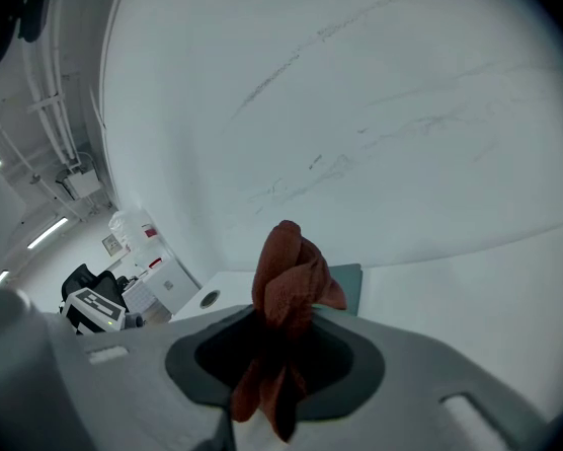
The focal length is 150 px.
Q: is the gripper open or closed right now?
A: Looks closed, or nearly so
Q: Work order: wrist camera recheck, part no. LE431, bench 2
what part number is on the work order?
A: The part number is LE431.
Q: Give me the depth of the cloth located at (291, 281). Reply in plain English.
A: The cloth located at (291, 281) sits about 9.3 centimeters away.
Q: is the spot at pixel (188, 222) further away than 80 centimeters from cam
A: nope
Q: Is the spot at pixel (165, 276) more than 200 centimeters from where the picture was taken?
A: nope
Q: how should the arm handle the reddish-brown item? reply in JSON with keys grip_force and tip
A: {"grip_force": "light but firm", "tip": "it's soft and bunched up, so pinch a thick fold and move slowly so it doesn't snag"}
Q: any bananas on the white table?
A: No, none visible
